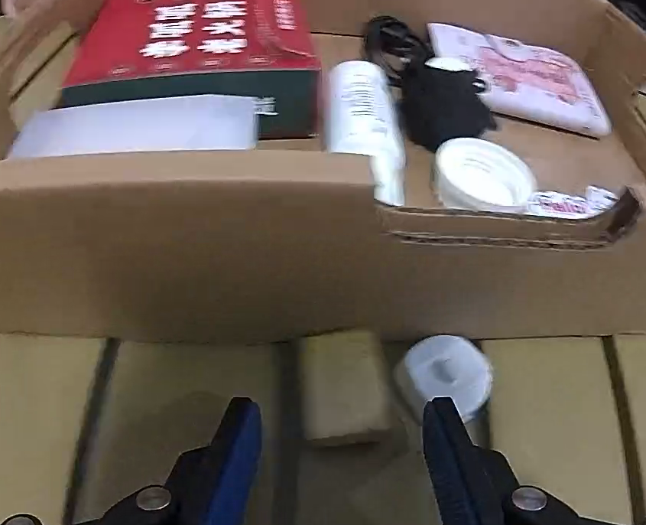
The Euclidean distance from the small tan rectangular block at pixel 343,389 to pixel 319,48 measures 20.0 cm.
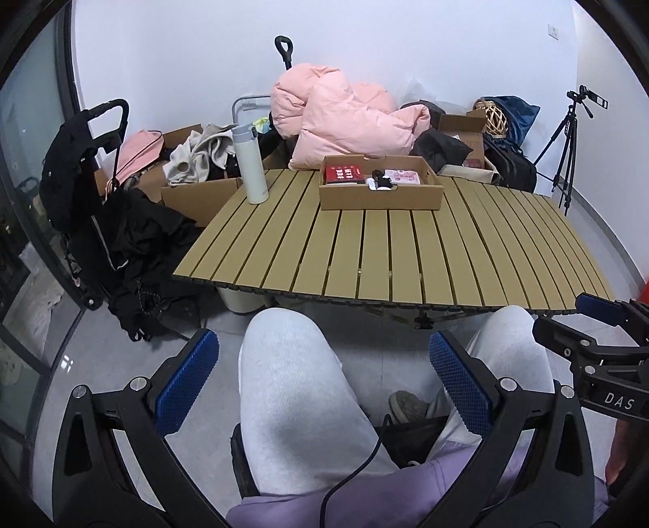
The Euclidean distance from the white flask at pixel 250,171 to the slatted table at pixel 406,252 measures 43.2 cm.
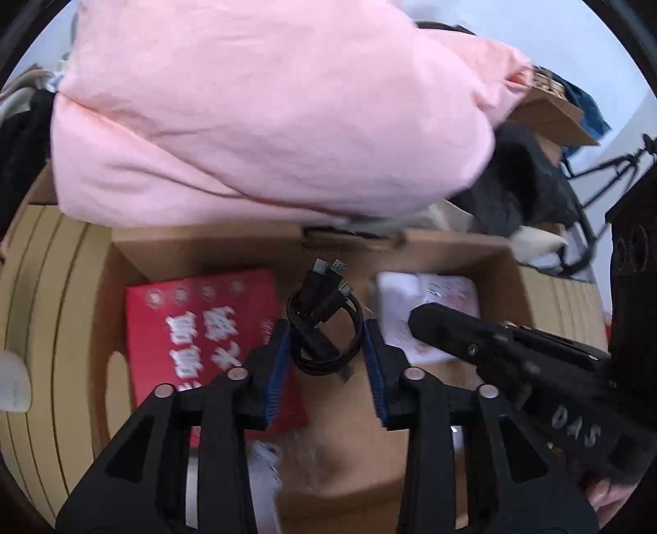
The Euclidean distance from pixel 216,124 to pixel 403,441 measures 24.3 cm.
